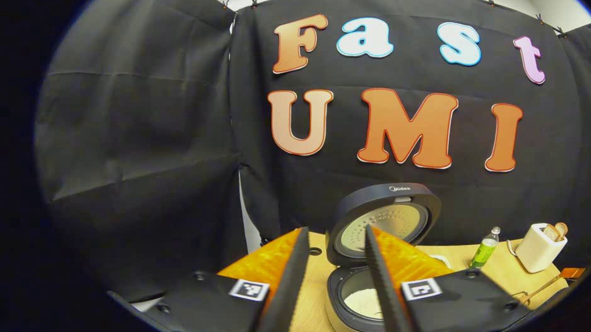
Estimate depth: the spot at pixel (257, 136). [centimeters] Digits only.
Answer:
104.4
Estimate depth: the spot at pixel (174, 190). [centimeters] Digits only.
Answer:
73.6
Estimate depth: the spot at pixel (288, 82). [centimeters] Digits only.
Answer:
84.8
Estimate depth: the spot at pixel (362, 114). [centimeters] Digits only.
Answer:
71.4
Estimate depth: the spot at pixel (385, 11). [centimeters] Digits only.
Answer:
53.9
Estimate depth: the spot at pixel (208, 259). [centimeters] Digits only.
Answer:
90.7
